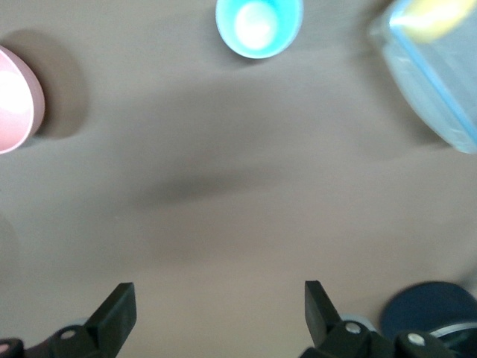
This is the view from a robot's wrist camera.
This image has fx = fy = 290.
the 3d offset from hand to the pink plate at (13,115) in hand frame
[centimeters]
Left 28.6 cm, up 12.0 cm, forward 23.1 cm.
